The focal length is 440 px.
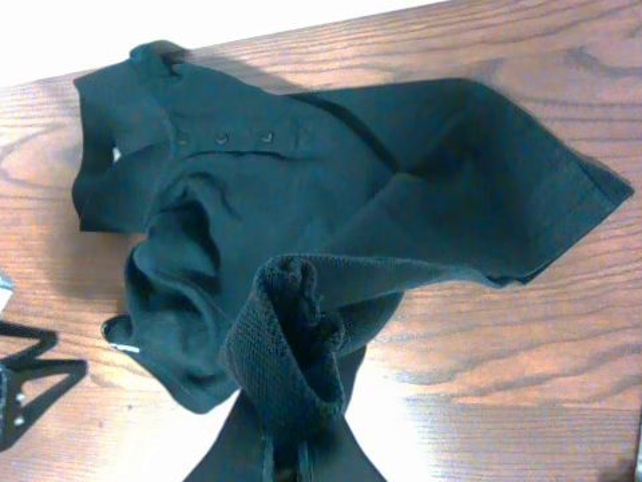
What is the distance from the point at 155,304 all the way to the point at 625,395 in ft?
1.239

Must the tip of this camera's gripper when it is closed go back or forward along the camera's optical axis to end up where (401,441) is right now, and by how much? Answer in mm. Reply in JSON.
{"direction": "forward", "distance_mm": 268}

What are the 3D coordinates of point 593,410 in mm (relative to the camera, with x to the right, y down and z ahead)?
(201, 126, 338)

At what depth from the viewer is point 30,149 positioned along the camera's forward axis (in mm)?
477

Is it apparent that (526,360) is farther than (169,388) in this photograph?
No

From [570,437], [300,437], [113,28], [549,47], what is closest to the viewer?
[300,437]

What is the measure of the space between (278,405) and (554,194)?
34.1 centimetres

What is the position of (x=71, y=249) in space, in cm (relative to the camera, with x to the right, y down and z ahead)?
(-27.1, 1.0, 44.9)

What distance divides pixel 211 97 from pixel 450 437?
36.5 cm

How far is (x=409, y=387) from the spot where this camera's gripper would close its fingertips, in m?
0.296

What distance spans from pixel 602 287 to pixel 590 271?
14 millimetres

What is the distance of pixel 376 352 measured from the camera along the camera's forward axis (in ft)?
1.228

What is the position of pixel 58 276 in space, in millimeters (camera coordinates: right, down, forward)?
(-286, 39, 449)

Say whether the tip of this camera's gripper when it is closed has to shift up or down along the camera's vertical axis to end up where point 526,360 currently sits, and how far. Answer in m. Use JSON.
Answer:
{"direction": "down", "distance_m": 0.059}

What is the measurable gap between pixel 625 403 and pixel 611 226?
0.428 feet

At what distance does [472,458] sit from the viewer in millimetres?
350

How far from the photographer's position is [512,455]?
0.345 meters

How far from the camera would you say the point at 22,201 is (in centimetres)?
47.1

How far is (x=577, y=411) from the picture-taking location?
1.116 ft

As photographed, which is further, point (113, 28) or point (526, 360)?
point (113, 28)

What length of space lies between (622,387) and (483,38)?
299mm

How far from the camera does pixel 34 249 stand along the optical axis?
46.0 centimetres

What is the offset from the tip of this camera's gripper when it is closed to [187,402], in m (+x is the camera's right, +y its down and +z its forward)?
(-0.114, 0.113, 0.294)

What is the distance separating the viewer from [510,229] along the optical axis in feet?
1.160

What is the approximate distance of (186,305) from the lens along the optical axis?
38.4 cm

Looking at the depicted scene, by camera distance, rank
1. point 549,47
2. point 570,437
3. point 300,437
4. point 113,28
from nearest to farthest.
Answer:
point 300,437, point 570,437, point 549,47, point 113,28

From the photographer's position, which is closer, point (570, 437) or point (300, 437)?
point (300, 437)
